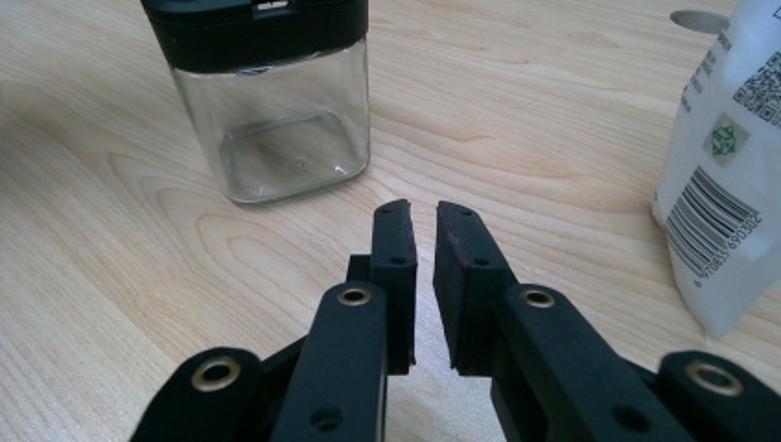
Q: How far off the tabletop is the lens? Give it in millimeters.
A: roughly 131 mm
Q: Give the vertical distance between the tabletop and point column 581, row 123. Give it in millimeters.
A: roughly 0 mm
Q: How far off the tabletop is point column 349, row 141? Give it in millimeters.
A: roughly 26 mm
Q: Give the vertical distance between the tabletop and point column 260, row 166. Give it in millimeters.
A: roughly 24 mm
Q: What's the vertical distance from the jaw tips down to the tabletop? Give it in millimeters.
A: roughly 43 mm
